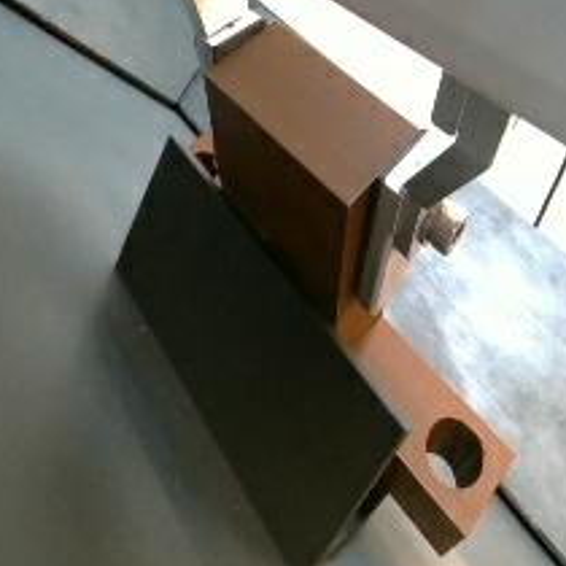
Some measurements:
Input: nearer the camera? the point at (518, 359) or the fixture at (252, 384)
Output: The fixture at (252, 384)
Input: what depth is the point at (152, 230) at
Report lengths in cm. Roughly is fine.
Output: About 17 centimeters
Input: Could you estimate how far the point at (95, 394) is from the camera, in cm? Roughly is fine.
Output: About 12 centimeters
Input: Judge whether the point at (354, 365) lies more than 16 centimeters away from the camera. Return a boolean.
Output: False
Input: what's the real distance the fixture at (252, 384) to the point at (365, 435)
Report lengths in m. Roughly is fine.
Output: About 0.04 meters
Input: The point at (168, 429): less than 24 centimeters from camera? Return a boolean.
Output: True
